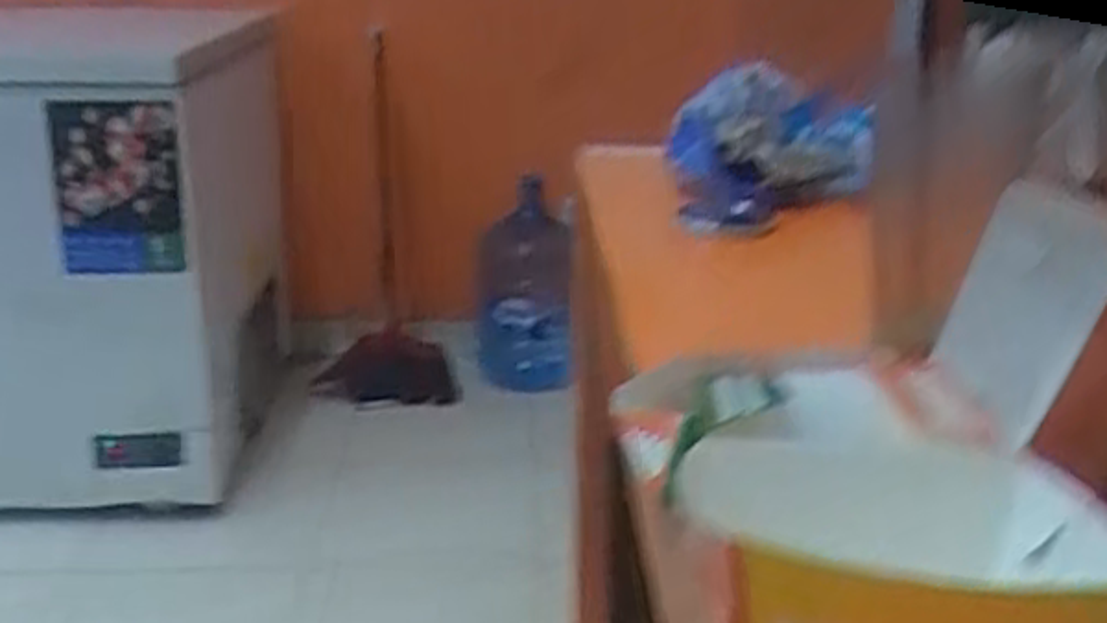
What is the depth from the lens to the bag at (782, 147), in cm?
89.8
